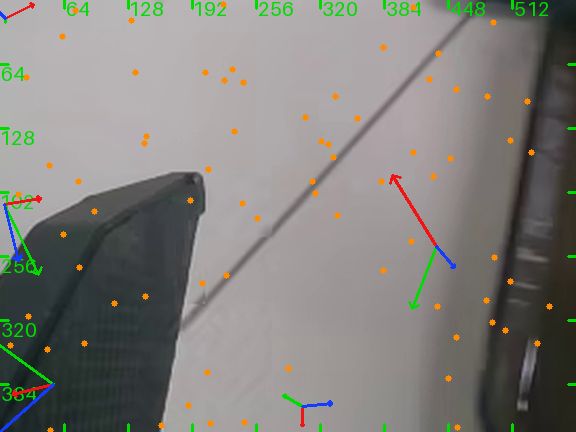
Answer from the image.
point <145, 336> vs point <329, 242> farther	point <329, 242>
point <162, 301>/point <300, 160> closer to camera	point <162, 301>
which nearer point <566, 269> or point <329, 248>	point <566, 269>
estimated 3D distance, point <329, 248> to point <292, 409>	3.0 cm
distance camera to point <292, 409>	14.8 cm
